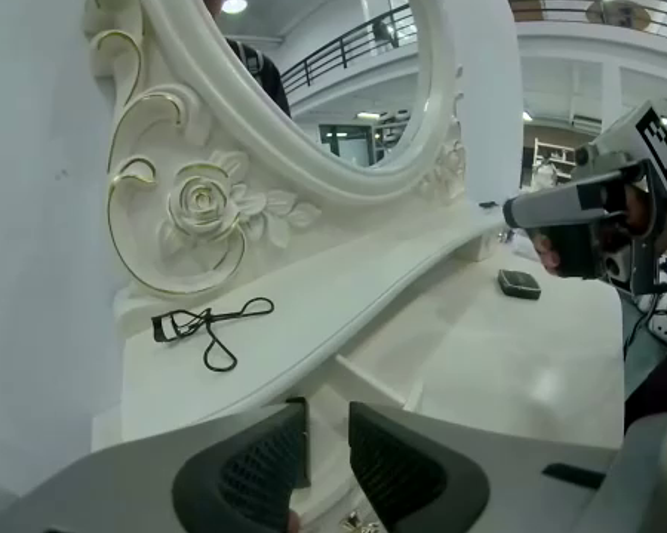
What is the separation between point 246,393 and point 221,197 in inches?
6.26

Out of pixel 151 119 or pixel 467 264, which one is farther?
pixel 467 264

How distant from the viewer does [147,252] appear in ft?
0.53

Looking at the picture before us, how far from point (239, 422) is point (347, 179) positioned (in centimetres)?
27.2

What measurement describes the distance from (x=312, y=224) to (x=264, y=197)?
0.07 metres

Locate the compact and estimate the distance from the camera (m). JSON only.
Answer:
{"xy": [521, 283], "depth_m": 0.320}

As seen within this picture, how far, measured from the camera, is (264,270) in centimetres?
25.2

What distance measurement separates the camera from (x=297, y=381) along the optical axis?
135 millimetres

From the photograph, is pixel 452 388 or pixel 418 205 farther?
pixel 418 205

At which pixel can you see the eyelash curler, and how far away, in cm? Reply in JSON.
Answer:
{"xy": [208, 327], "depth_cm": 15.7}

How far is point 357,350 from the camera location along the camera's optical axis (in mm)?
264

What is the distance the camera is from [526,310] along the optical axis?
28.9cm

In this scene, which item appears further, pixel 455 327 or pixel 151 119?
pixel 455 327

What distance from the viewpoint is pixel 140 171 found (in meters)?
0.14

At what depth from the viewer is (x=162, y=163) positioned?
0.513 ft

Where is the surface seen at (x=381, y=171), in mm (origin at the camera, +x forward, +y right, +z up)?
(321, 71, 141)

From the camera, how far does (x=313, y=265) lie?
0.906ft

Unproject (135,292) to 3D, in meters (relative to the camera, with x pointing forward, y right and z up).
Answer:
(0.163, -0.179, -0.019)

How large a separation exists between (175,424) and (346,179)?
290 mm
